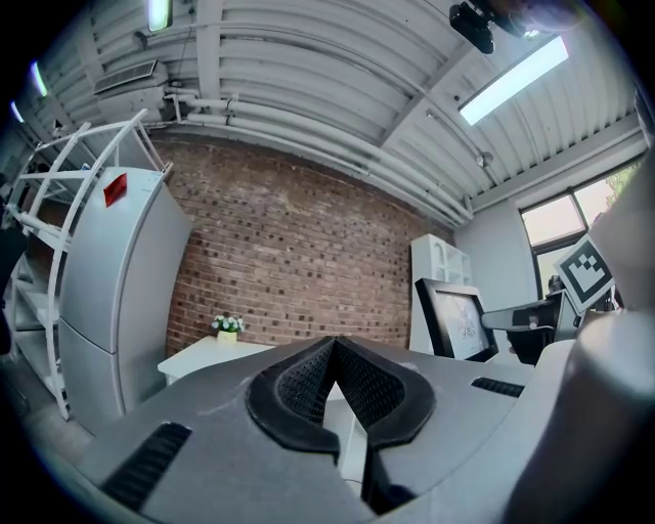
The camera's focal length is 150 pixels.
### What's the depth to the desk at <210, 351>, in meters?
0.632 meters.

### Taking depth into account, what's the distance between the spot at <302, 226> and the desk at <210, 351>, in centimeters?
109.9 centimeters.

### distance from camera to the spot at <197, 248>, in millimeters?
948 millimeters.

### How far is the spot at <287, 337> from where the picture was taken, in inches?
42.0 inches.

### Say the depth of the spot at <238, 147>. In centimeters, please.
122.0 centimeters.

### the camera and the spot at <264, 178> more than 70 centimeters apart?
Yes.

